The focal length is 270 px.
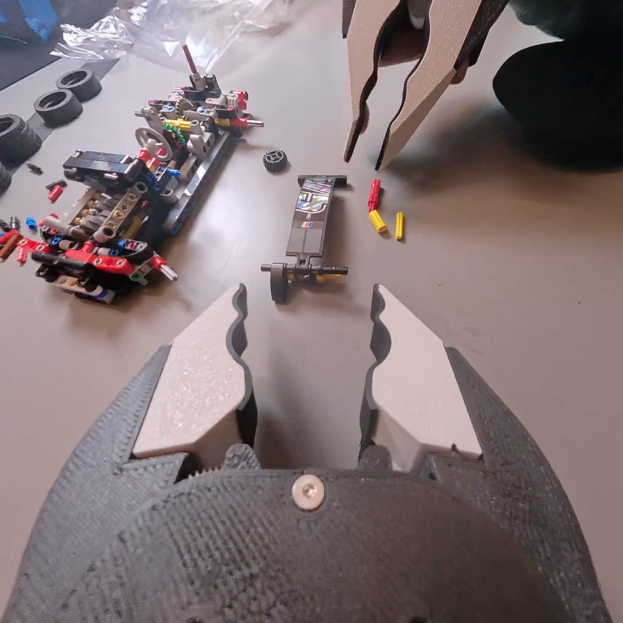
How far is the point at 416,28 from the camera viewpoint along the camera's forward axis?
0.19 meters

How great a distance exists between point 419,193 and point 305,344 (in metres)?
0.15

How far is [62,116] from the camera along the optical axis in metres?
0.29

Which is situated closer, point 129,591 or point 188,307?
point 129,591

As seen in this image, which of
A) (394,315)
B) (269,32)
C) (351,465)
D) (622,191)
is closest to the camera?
(394,315)

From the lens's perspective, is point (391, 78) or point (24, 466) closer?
point (24, 466)

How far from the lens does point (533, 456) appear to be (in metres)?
0.06

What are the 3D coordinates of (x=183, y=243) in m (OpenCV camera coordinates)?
(-0.100, -0.053, 0.207)

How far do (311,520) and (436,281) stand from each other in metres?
0.16

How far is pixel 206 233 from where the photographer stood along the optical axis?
8.23 inches

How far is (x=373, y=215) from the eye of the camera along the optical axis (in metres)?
0.20

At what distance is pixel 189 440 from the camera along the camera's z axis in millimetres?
63

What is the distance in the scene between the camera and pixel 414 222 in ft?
0.65

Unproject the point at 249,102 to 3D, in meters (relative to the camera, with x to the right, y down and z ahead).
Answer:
(-0.065, -0.222, 0.281)

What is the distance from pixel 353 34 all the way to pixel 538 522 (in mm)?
233

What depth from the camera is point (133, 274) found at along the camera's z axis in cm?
17.6

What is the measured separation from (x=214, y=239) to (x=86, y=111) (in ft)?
0.86

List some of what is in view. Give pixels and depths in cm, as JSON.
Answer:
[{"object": "yellow pin", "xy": [377, 221], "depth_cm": 19.2}, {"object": "thin yellow axle", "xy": [399, 225], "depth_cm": 19.1}, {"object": "partly built car chassis", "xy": [148, 199], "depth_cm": 19.7}, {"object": "black gear", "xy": [274, 160], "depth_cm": 22.9}, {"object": "red pin", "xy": [374, 194], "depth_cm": 20.3}]
